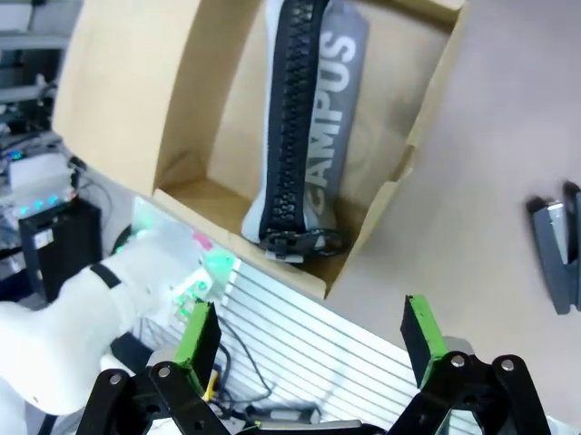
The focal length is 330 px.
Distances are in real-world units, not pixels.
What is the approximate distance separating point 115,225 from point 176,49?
186.9cm

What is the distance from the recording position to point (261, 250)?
0.261m

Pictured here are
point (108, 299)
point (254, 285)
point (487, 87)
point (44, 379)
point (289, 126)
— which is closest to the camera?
point (289, 126)

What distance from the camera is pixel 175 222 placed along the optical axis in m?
0.564

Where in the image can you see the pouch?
[313,136]

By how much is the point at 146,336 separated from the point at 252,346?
0.313 m

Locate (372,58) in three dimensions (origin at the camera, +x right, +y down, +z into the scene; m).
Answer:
(0.070, -0.142, 0.254)

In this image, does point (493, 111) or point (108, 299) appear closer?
point (493, 111)

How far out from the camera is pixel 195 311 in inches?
5.15

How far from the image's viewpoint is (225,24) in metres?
0.249

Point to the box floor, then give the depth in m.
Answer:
(396, 118), 0.265 m

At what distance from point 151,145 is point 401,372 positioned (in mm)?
513

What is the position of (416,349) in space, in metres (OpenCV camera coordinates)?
(0.046, 0.046, 0.111)

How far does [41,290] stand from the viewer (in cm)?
153.3

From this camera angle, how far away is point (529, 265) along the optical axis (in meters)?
0.257

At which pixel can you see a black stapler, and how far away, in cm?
[556,243], 21.8 cm

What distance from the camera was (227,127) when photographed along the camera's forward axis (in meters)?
0.326

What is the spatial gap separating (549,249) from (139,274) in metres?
0.514

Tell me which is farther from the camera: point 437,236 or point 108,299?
point 108,299

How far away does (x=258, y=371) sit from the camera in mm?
629
